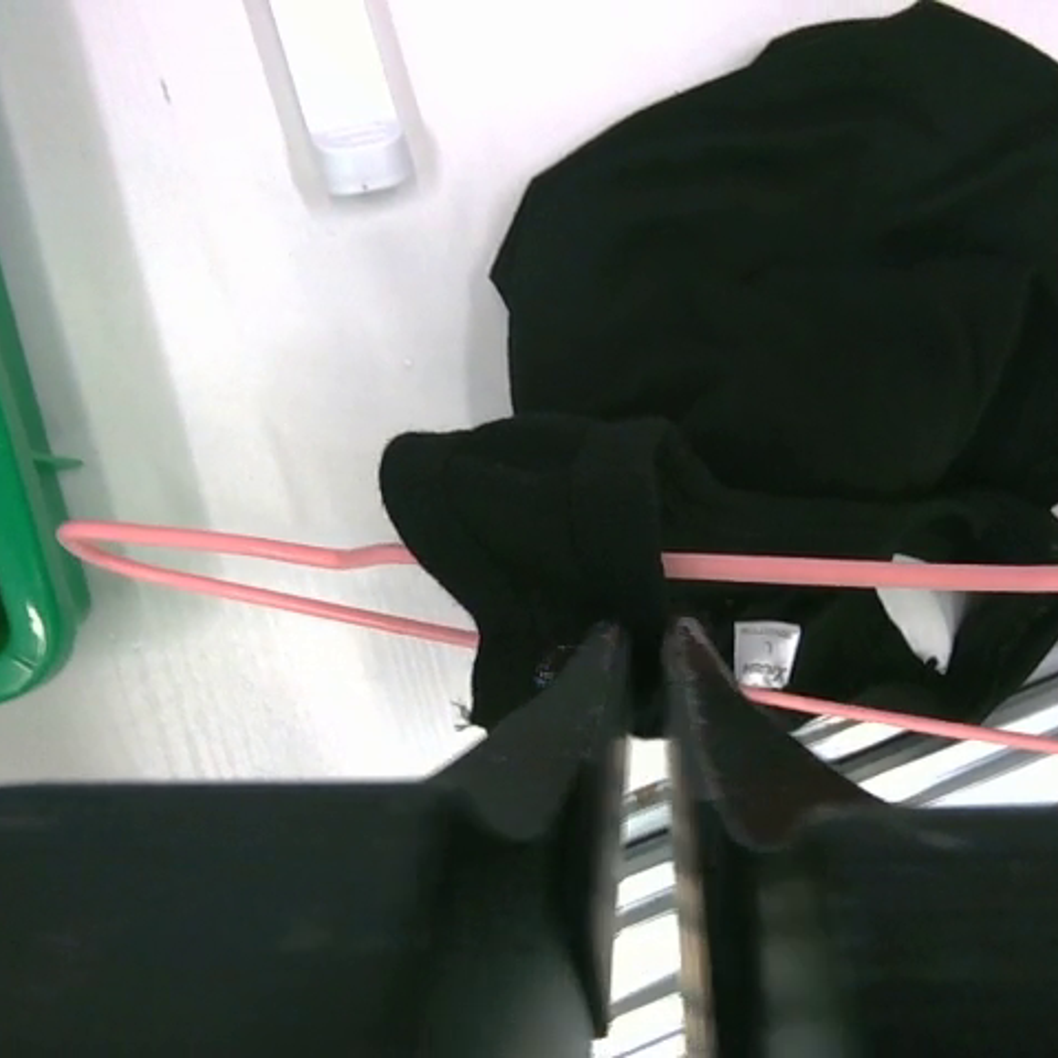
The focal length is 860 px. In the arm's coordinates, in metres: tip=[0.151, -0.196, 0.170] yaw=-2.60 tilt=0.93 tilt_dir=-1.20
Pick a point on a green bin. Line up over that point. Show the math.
Green bin: pixel (34, 600)
Spot straight below the gripper: (638, 638)
Gap right in the picture ≈ -0.137 m
Gap up in the picture ≈ 0.004 m
Picture right, in the arm's axes = (cos(yaw), sin(yaw)) = (cos(-2.60), sin(-2.60)) = (-0.857, -0.516)
Picture up, in the arm's axes = (-sin(yaw), cos(yaw)) = (0.516, -0.857)
Move = gap right × picture right + gap up × picture up = -0.137 × (-0.857, -0.516) + 0.004 × (0.516, -0.857) = (0.119, 0.067) m
Goal = tip + move = (0.151, -0.196) + (0.119, 0.067) = (0.270, -0.129) m
Distance to move = √(0.119² + 0.067²) = 0.137 m
Already lined up (within 0.02 m)? 0.137 ≥ 0.02, so no
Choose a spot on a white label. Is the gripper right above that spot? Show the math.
White label: pixel (768, 644)
Spot straight below the gripper: (638, 638)
Gap right in the picture ≈ 0.062 m
Gap up in the picture ≈ -0.012 m
Picture right, in the arm's axes = (cos(yaw), sin(yaw)) = (cos(-2.60), sin(-2.60)) = (-0.857, -0.516)
Picture up, in the arm's axes = (-sin(yaw), cos(yaw)) = (0.516, -0.857)
Move = gap right × picture right + gap up × picture up = 0.062 × (-0.857, -0.516) + (-0.012) × (0.516, -0.857) = (-0.059, -0.022) m
Goal = tip + move = (0.151, -0.196) + (-0.059, -0.022) = (0.092, -0.218) m
Distance to move = √((-0.059)² + (-0.022)²) = 0.063 m
Lined up (within 0.02 m)? 0.063 ≥ 0.02, so no
